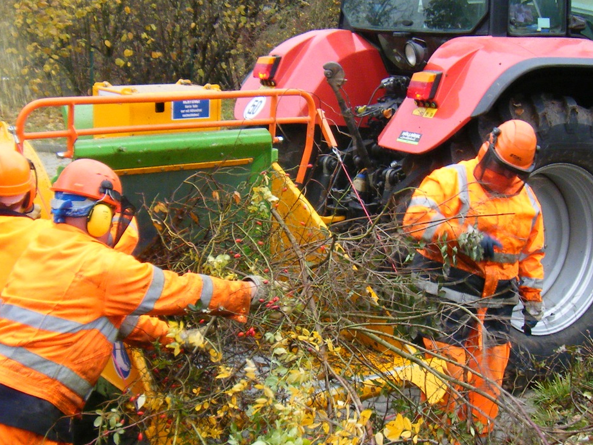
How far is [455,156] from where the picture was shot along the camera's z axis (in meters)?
4.44

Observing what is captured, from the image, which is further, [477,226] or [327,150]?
[327,150]

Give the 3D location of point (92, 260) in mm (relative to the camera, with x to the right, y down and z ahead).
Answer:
(-648, 120, 2958)

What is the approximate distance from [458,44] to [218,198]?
1.51 metres

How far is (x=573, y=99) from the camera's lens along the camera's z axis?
15.3ft

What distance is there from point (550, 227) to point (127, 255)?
2.81 meters

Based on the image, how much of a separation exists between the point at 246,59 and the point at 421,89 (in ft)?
21.6

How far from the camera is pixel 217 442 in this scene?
10.3ft

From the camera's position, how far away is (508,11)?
15.6ft

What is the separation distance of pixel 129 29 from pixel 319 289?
7.74 meters

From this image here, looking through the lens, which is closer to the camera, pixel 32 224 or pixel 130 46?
pixel 32 224

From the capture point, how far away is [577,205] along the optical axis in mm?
4990

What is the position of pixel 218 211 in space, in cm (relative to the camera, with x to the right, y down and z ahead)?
(-34, -5, 410)

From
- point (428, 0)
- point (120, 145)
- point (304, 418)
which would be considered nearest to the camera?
point (304, 418)

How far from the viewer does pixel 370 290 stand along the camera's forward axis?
348 centimetres

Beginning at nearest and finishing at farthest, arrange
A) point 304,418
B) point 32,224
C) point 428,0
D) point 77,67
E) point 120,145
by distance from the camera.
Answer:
point 304,418 < point 32,224 < point 120,145 < point 428,0 < point 77,67

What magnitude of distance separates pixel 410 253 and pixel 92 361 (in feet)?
4.82

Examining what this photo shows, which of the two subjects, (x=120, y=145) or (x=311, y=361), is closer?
(x=311, y=361)

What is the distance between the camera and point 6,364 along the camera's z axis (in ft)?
9.49

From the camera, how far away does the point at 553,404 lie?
4225mm

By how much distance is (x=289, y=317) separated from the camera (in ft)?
10.9

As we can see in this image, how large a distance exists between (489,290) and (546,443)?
1.30 m

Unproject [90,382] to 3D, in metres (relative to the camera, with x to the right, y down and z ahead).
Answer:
(-0.67, 0.52, 3.04)
